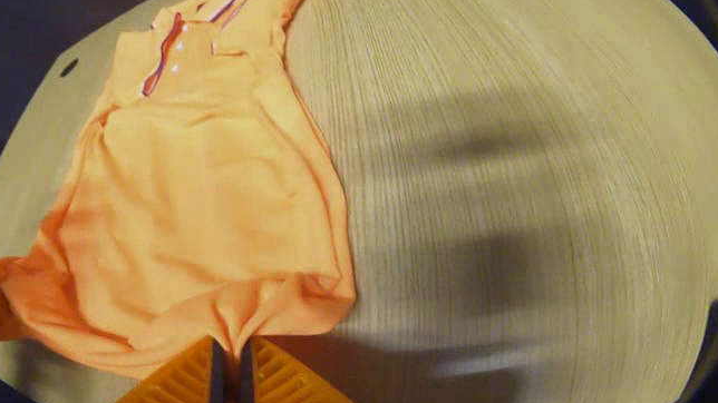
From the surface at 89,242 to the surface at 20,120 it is 0.540 metres.
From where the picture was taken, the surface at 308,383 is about 0.106 metres away.
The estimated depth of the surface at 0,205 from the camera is 0.319 metres.
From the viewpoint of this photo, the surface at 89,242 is 0.209 metres away.
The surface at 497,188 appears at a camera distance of 0.173 metres.
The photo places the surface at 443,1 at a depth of 0.249 metres.
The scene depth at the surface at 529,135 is 0.181 metres.
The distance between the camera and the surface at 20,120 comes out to 0.442 metres.
